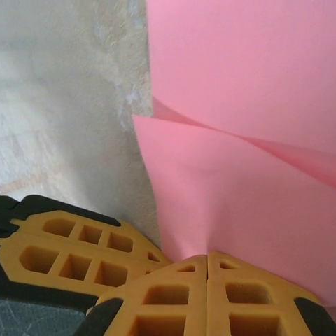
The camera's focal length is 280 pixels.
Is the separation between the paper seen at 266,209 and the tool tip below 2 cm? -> no
